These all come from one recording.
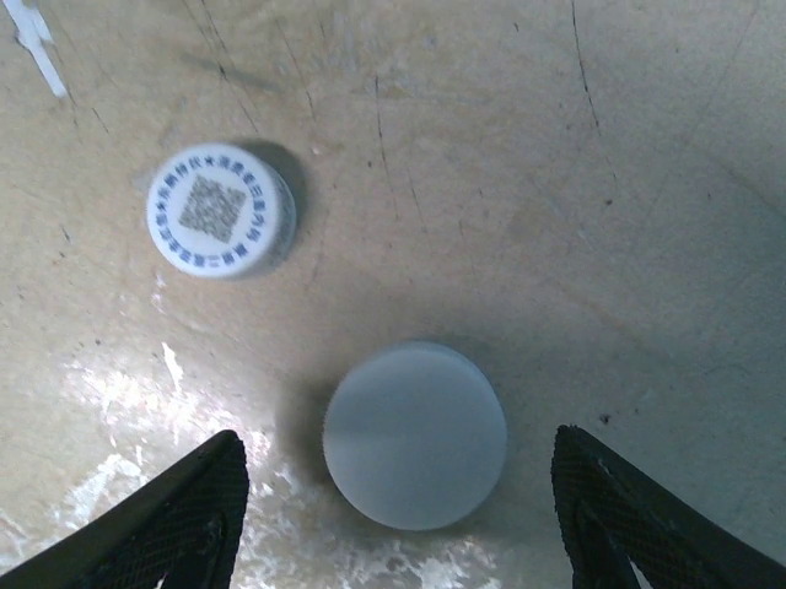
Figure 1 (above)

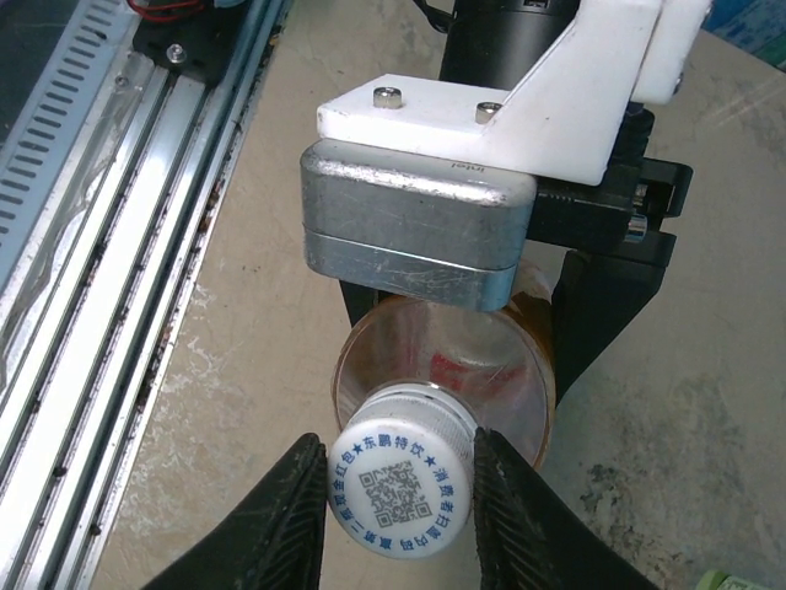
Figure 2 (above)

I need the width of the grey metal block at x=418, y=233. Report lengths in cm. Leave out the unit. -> 2.4
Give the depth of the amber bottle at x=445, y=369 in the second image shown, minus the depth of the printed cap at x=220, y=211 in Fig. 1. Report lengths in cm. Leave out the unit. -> 2.4
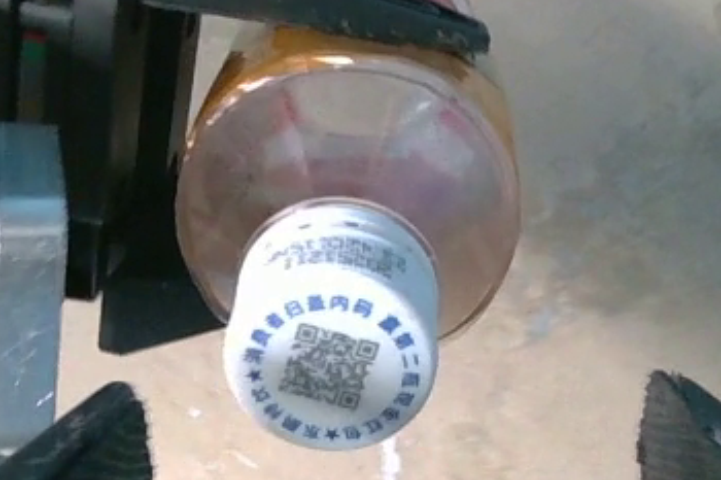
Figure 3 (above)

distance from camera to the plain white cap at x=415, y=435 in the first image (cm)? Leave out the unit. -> 10.4
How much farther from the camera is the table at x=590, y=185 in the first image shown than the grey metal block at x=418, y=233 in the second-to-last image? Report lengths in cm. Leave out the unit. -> 3.0
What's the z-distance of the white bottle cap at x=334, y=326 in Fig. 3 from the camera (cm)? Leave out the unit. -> 10.7
